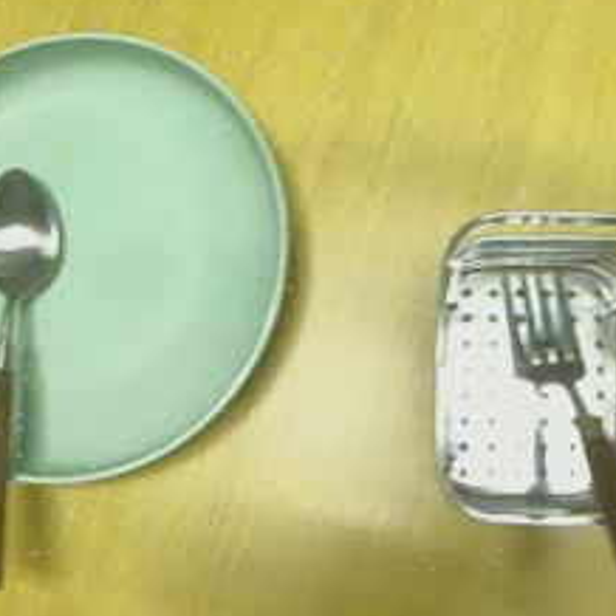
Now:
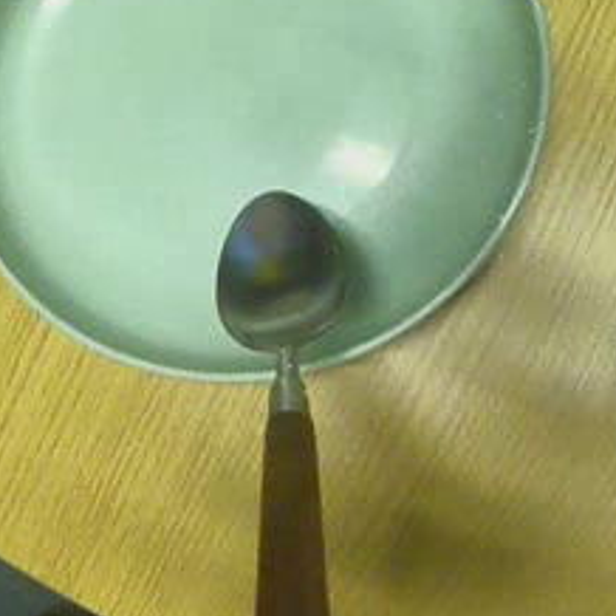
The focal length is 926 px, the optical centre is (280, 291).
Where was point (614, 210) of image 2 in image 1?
[369, 312]
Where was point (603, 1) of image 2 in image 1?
[339, 147]
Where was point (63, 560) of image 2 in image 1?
out of view
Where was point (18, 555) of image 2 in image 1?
out of view
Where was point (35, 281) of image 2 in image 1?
out of view
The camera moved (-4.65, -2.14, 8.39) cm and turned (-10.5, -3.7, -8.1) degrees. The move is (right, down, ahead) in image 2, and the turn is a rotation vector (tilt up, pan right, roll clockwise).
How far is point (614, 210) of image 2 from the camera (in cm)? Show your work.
Match in image 1: (369, 312)
Lens distortion: too large to triangulate
Depth by eye ≈ 29.1 cm
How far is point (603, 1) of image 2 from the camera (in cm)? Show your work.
Match in image 1: (339, 147)
Lens distortion: too large to triangulate
Depth by eye ≈ 29.5 cm
